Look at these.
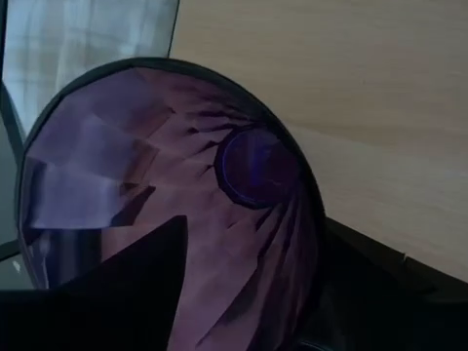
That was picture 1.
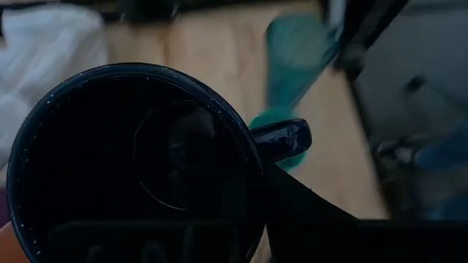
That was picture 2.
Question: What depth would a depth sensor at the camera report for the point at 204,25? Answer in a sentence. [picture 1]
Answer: The point at 204,25 lies at roughly 232 millimetres from the camera.

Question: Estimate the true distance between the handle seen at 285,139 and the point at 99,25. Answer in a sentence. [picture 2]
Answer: The segment joining the handle seen at 285,139 and the point at 99,25 has a length of 456 millimetres.

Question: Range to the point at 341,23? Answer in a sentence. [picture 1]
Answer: The scene depth at the point at 341,23 is 206 millimetres.

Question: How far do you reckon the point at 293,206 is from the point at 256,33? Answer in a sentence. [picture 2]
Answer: Measured in 3D, the distance from the point at 293,206 to the point at 256,33 is 497 millimetres.

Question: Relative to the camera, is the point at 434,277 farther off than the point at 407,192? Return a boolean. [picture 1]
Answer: false

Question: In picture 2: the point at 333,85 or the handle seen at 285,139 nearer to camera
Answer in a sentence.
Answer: Out of the point at 333,85 and the handle seen at 285,139, closest to the camera is the handle seen at 285,139.

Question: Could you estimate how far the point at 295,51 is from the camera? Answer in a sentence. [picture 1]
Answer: Along the camera's viewing axis, the point at 295,51 is 217 millimetres out.

